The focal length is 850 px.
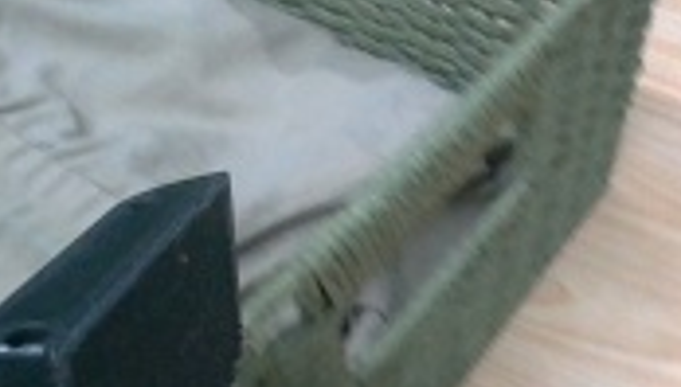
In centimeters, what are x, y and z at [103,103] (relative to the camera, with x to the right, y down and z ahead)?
(-8.9, -3.5, 34.8)

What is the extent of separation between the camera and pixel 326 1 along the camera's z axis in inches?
14.62

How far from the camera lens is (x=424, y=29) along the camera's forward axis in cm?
34.5

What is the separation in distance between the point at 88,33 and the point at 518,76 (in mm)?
214

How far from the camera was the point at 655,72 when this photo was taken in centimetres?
37.8

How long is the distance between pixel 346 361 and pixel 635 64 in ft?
0.515

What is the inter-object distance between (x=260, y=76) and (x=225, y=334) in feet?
0.908

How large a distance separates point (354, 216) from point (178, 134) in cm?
19.2

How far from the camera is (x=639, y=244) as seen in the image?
1.007ft

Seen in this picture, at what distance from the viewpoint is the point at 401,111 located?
12.92 inches

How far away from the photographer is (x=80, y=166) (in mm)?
298

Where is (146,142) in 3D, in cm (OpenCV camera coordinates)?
(-6.5, -1.8, 30.9)

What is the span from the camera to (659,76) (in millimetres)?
376

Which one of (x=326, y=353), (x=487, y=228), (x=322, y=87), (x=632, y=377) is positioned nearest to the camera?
(x=326, y=353)

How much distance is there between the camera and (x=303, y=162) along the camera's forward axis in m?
0.324

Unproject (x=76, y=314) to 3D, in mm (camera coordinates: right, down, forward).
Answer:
(-20, 9, 70)

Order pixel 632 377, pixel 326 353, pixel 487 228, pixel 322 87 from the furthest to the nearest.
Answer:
1. pixel 322 87
2. pixel 632 377
3. pixel 487 228
4. pixel 326 353

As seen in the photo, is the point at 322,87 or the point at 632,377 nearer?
the point at 632,377

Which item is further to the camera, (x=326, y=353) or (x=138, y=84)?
(x=138, y=84)

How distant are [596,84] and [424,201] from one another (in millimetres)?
98

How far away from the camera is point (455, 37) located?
0.336 meters

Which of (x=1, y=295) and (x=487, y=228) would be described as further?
(x=1, y=295)
